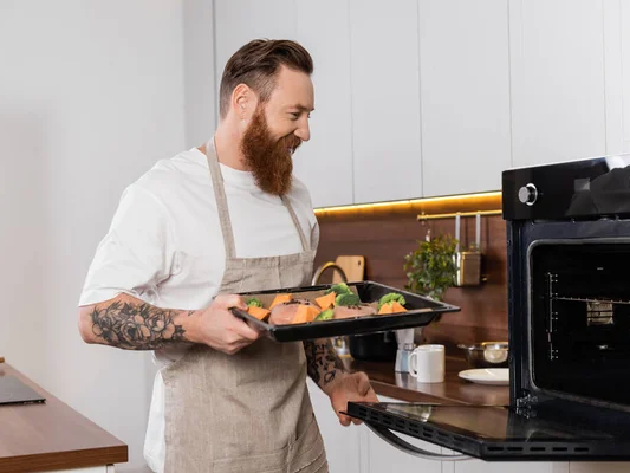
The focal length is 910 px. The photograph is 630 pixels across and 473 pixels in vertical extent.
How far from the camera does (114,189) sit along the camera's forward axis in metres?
5.04

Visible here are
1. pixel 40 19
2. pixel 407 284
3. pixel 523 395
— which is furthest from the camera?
pixel 40 19

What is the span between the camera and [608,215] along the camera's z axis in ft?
4.77

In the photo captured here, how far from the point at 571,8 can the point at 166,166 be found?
1.21 m

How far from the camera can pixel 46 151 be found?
4879 millimetres

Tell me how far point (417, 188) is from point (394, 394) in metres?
0.80

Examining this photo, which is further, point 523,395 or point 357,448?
point 357,448

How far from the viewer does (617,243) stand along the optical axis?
1432 mm

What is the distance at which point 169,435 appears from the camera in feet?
6.06

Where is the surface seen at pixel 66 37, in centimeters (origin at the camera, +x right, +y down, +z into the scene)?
(-135, -109, 495)

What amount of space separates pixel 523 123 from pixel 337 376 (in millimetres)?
1032

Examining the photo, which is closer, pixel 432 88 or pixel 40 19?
pixel 432 88

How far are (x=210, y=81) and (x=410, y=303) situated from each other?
3237mm

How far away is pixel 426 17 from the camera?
305cm

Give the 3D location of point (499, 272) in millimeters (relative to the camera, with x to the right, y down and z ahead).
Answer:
(638, 125, 3161)

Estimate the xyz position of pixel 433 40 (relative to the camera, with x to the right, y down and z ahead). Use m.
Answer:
(0.39, -0.65, 3.02)

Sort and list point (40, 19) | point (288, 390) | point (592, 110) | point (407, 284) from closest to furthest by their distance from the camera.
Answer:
point (288, 390) < point (592, 110) < point (407, 284) < point (40, 19)

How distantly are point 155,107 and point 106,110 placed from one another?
0.28 m

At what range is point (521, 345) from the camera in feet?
5.39

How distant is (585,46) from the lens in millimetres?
2393

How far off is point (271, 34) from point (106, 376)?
2.14 m

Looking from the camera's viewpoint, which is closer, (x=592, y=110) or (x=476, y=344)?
(x=592, y=110)

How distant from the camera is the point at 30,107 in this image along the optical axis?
485 cm
